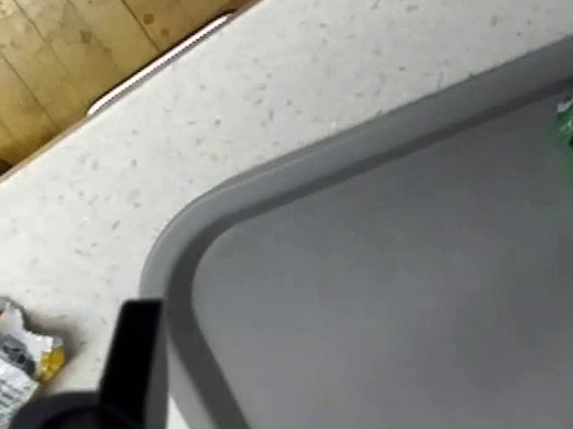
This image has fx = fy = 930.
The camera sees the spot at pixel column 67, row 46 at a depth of 47.8 inches.
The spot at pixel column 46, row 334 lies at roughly 15.4 inches from the camera.
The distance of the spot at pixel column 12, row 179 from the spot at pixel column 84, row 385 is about 3.8 inches.
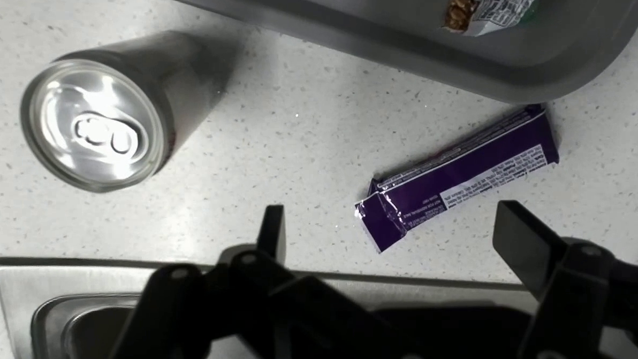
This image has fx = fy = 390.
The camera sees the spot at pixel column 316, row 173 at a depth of 10.8 inches.
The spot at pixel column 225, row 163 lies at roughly 10.6 inches from the camera.
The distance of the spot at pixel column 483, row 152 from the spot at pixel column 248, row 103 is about 6.1 inches.
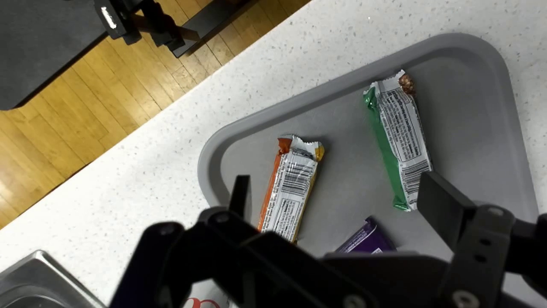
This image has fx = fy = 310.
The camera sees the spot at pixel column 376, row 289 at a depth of 3.2 inches.
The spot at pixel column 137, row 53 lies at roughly 44.8 inches from the camera.
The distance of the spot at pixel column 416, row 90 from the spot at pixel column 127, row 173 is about 12.1 inches.
